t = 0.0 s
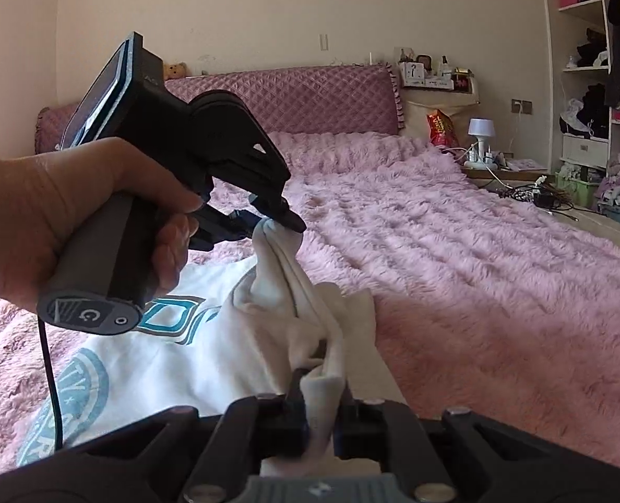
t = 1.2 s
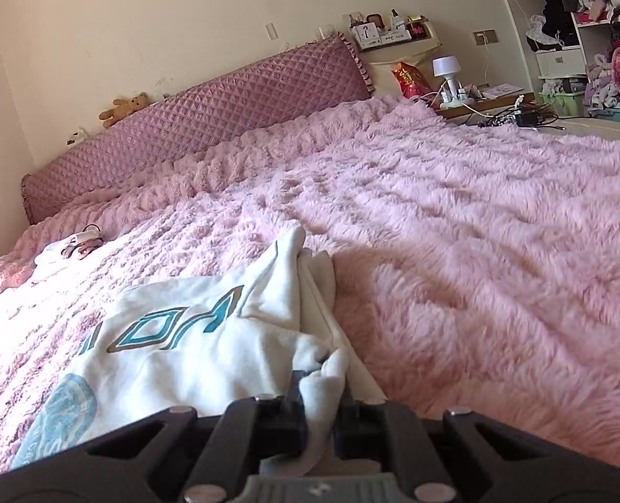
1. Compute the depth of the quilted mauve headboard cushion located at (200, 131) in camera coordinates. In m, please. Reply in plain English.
Depth: 1.85 metres.
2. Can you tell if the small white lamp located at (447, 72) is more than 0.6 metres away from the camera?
Yes.
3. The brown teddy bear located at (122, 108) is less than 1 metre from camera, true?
No.
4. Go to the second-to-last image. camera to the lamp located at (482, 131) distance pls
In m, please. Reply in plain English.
It's roughly 1.38 metres from the lens.
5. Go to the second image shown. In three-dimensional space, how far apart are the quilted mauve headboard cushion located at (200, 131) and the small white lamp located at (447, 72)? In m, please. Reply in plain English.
approx 1.19 metres
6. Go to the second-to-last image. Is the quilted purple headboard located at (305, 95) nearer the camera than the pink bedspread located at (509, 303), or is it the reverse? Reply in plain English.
the pink bedspread
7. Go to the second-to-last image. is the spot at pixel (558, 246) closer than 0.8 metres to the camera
Yes.
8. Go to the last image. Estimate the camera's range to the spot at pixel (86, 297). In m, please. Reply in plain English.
The depth is 0.64 metres.
